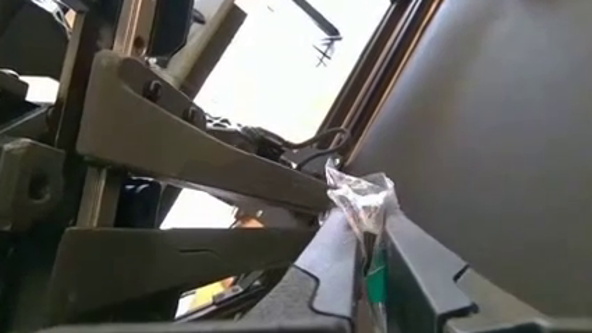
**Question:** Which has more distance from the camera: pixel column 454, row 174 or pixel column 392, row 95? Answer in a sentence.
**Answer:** When pixel column 392, row 95 and pixel column 454, row 174 are compared by camera distance, the farther is pixel column 392, row 95.

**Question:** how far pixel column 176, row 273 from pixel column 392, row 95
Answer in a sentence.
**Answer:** The distance separating pixel column 176, row 273 and pixel column 392, row 95 is roughly 50.9 cm.

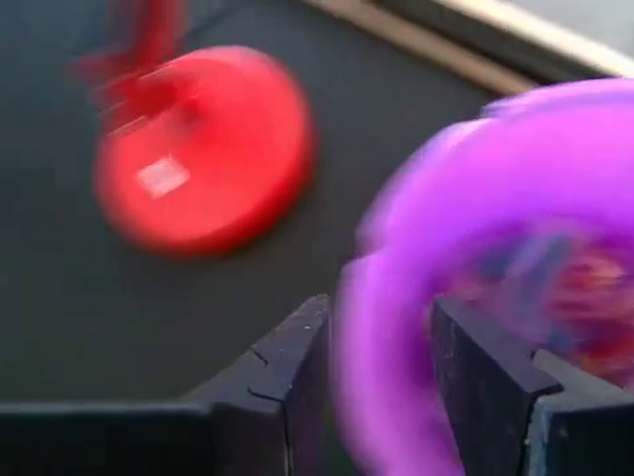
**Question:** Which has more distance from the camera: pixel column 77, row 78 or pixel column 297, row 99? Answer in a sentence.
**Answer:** When pixel column 297, row 99 and pixel column 77, row 78 are compared by camera distance, the farther is pixel column 77, row 78.

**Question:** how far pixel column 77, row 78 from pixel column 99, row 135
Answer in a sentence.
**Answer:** The distance separating pixel column 77, row 78 and pixel column 99, row 135 is roughly 6.1 cm.

